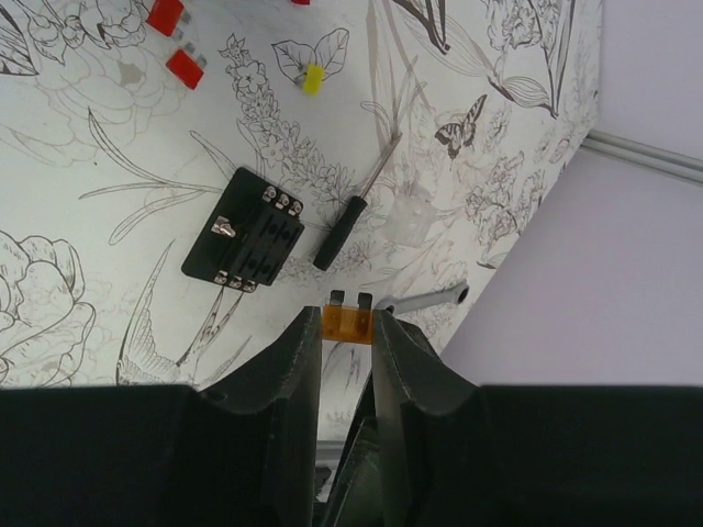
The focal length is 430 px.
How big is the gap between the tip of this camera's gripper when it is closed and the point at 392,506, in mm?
77

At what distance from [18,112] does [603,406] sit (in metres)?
0.26

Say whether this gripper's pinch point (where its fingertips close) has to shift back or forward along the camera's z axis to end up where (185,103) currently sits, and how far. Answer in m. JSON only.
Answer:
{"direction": "forward", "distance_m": 0.101}

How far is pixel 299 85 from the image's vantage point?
11.78 inches

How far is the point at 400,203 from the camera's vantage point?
1.495 feet

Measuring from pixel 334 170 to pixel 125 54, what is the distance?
17.9 centimetres

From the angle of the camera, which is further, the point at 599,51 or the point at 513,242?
the point at 513,242

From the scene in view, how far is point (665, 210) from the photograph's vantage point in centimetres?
72.0

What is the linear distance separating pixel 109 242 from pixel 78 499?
26.1cm

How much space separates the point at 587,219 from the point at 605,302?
0.501 feet

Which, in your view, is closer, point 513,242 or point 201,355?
point 201,355

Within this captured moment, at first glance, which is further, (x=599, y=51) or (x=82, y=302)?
(x=599, y=51)

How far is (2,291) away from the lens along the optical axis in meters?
0.23

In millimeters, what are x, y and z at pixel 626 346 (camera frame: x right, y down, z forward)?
(447, 132, 693)

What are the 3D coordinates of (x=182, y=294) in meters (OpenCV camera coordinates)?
(-0.123, 0.022, 0.312)

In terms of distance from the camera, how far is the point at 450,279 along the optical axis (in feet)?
2.10

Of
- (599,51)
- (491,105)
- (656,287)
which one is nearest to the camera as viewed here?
(491,105)

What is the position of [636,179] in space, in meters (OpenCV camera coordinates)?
(0.503, -0.151, 0.753)

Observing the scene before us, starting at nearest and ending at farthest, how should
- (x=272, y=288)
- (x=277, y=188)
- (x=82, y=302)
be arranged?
(x=82, y=302) < (x=277, y=188) < (x=272, y=288)

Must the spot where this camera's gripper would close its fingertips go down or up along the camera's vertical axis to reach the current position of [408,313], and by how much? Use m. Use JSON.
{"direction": "down", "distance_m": 0.048}

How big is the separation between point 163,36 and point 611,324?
0.75 meters

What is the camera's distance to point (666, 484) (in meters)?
0.03

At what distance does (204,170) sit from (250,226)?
4.9 centimetres

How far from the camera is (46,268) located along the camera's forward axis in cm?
23.8

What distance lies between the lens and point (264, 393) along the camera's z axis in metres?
0.08

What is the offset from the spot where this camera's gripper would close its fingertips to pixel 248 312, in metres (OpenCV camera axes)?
(-0.082, 0.023, 0.220)

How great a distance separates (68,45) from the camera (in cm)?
20.0
